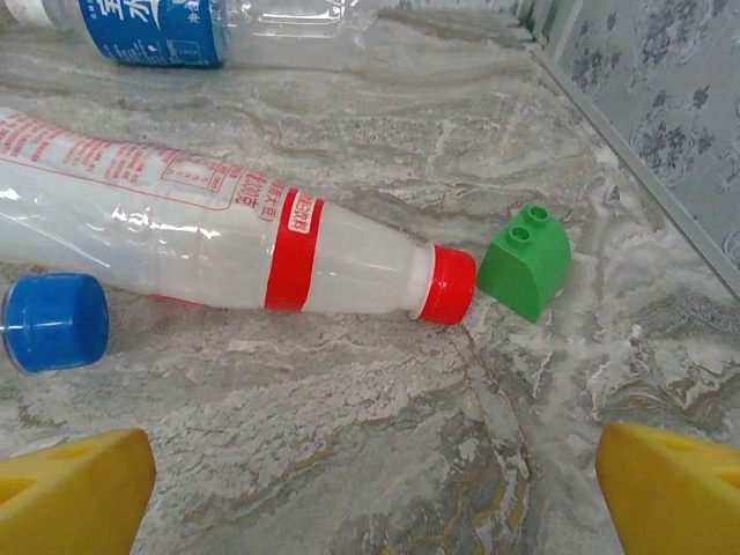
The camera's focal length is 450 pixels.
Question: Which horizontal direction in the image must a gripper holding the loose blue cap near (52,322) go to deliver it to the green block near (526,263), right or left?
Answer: right

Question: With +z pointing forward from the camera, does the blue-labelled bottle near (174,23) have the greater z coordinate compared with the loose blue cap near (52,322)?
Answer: yes

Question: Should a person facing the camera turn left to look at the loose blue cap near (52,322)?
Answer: no

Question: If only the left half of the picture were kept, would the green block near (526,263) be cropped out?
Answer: yes

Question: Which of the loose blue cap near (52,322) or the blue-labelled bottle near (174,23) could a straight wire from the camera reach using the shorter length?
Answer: the loose blue cap

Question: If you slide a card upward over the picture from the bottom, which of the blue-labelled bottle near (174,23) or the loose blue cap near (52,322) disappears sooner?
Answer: the loose blue cap

